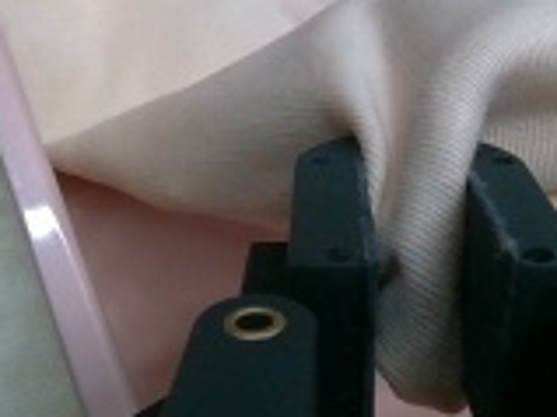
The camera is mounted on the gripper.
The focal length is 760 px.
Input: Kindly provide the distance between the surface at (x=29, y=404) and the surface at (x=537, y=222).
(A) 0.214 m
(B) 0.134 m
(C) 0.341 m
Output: (B)
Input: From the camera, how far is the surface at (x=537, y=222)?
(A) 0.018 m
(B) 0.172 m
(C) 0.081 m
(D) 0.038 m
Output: (C)
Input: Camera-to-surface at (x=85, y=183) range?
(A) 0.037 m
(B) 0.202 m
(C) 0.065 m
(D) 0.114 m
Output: (B)
